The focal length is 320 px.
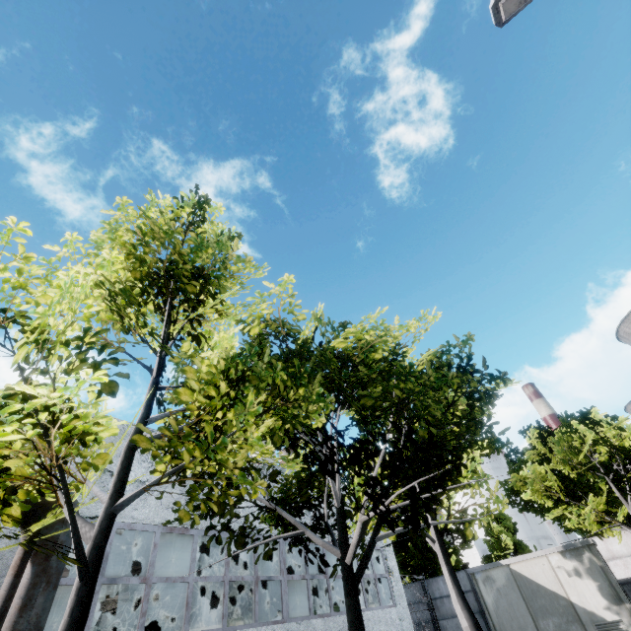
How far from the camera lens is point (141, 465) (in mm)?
9938

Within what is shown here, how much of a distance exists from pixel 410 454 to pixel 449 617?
18.5 meters

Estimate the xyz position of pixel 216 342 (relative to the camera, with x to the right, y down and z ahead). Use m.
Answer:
(-2.12, 0.58, 6.74)

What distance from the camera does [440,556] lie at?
9727 mm

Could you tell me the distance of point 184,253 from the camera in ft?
14.7

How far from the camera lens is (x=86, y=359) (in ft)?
11.8

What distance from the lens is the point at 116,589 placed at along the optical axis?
24.4 meters

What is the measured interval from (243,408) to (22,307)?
354 cm

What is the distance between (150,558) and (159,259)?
29.2 ft

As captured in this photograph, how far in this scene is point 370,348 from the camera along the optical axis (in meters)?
7.18

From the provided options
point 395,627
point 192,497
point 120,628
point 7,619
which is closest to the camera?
point 192,497

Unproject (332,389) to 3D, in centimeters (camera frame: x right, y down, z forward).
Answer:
(35, 152, 645)

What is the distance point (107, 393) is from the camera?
133 inches

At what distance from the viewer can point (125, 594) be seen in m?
26.4

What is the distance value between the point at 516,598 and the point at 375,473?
47.1ft

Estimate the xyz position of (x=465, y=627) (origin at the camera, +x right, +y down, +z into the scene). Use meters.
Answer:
(4.06, 8.42, 8.52)

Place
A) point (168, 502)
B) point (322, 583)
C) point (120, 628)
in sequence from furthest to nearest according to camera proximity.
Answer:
point (322, 583) → point (120, 628) → point (168, 502)

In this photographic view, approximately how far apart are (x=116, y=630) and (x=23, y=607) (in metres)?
17.5

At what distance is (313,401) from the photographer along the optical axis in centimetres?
450

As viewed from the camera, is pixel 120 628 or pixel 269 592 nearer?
pixel 120 628

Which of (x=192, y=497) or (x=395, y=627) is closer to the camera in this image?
(x=192, y=497)

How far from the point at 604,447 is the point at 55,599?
3708 cm
